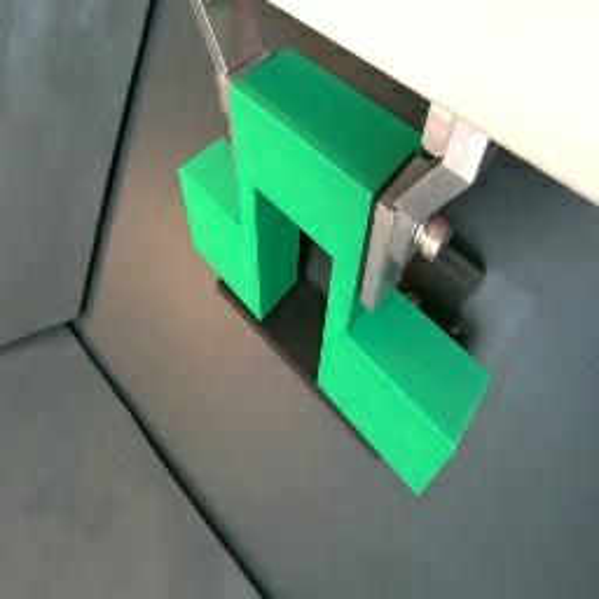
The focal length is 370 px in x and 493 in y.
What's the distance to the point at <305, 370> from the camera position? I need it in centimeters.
The point at <305, 370> sits about 20 centimeters away.
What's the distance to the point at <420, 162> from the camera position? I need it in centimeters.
The point at <420, 162> sits about 11 centimeters away.
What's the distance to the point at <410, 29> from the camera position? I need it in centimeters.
The point at <410, 29> sits about 7 centimeters away.
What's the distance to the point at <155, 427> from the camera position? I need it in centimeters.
The point at <155, 427> sits about 32 centimeters away.
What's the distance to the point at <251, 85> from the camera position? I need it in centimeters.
The point at <251, 85> sits about 13 centimeters away.
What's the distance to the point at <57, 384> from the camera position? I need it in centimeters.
The point at <57, 384> sits about 33 centimeters away.
